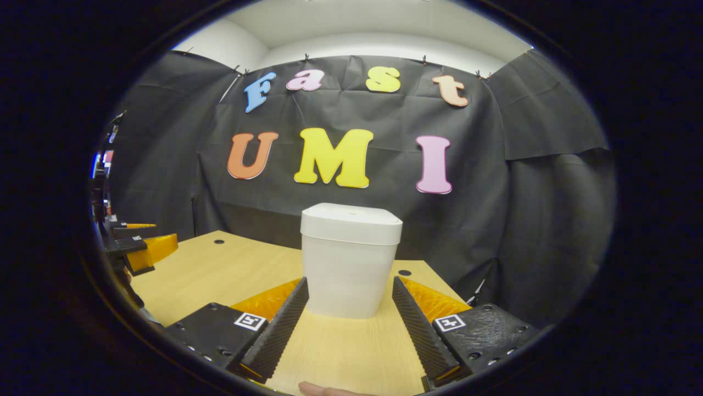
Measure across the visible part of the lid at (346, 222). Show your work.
True size ≈ 19.0 cm
Edges: (301, 218), (401, 229)
Apparent size = sqrt((401 - 301)^2 + (229 - 218)^2) = 101 px
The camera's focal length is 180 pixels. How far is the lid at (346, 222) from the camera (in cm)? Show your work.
Distance = focal length * true size / apparent size = 180 * 19.0 / 101 = 33.9 cm
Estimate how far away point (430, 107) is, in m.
0.719
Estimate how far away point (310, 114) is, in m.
0.781
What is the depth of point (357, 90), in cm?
76.8
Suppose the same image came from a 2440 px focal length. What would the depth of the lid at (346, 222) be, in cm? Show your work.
Distance = focal length * true size / apparent size = 2440 * 19.0 / 101 = 459.0 cm
